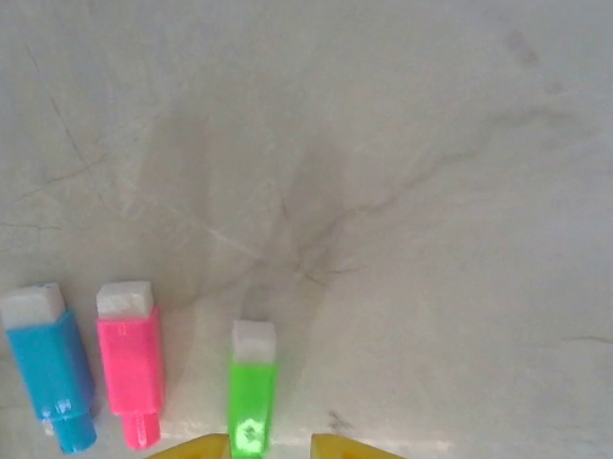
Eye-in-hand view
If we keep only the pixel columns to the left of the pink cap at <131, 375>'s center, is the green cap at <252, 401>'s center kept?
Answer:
no
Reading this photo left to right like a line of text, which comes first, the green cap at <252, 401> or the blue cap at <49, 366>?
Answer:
the blue cap
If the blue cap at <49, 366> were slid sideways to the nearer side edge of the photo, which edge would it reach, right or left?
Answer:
left
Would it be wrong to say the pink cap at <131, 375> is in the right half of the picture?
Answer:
yes
